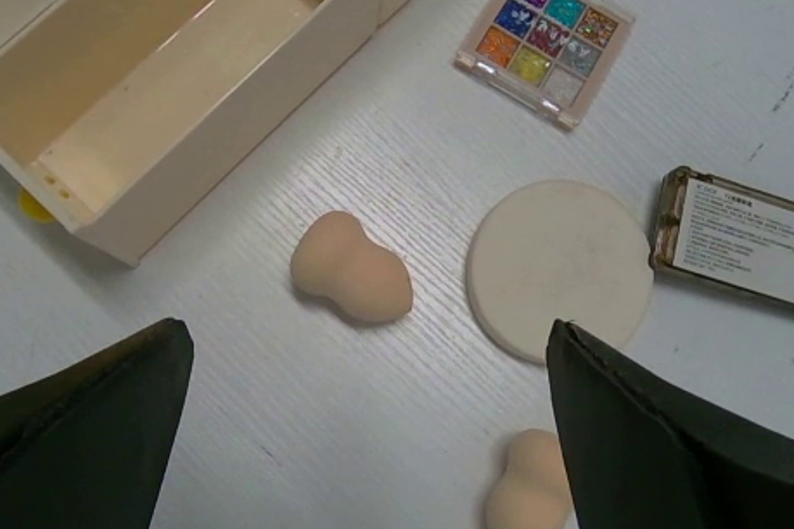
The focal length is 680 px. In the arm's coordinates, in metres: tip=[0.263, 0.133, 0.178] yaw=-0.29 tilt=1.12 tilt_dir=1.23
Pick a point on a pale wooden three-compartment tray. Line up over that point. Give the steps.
Pale wooden three-compartment tray: pixel (116, 6)
Going straight down, the gripper lands at: (347, 379)
Gap right in the image ≈ -0.101 m
Gap up in the image ≈ 0.149 m
Image right, in the arm's axes = (cos(yaw), sin(yaw)) = (cos(-0.29), sin(-0.29)) = (0.958, -0.286)
Image up, in the arm's axes = (-sin(yaw), cos(yaw)) = (0.286, 0.958)
Move = gap right · image right + gap up · image up = -0.101 · (0.958, -0.286) + 0.149 · (0.286, 0.958) = (-0.054, 0.172) m
Goal = tip + move = (0.263, 0.133) + (-0.054, 0.172) = (0.209, 0.305) m
Distance to move = √((-0.054)² + 0.172²) = 0.180 m
Lined up before the move (within 0.02 m)? 0.180 ≥ 0.02, so no
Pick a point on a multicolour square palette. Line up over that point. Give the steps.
Multicolour square palette: pixel (544, 44)
Going straight down, the gripper lands at: (347, 379)
Gap right in the image ≈ 0.097 m
Gap up in the image ≈ 0.169 m
Image right, in the arm's axes = (cos(yaw), sin(yaw)) = (cos(-0.29), sin(-0.29)) = (0.958, -0.286)
Image up, in the arm's axes = (-sin(yaw), cos(yaw)) = (0.286, 0.958)
Move = gap right · image right + gap up · image up = 0.097 · (0.958, -0.286) + 0.169 · (0.286, 0.958) = (0.141, 0.134) m
Goal = tip + move = (0.263, 0.133) + (0.141, 0.134) = (0.404, 0.267) m
Distance to move = √(0.141² + 0.134²) = 0.195 m
Lined up before the move (within 0.02 m)? 0.195 ≥ 0.02, so no
